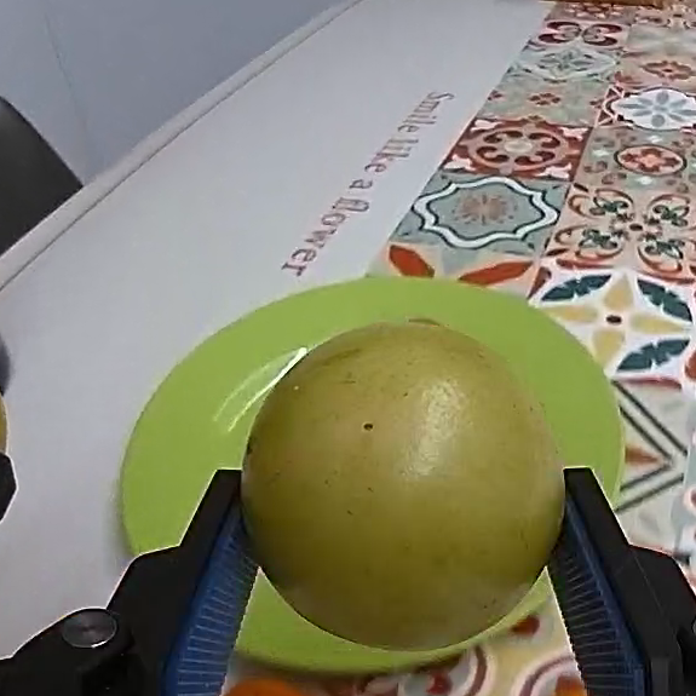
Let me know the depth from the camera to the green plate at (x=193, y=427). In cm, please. 34.6 cm
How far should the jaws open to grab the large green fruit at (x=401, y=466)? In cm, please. 4.3 cm
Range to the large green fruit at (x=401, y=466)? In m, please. 0.086 m
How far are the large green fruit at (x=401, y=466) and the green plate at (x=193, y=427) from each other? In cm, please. 28.3 cm
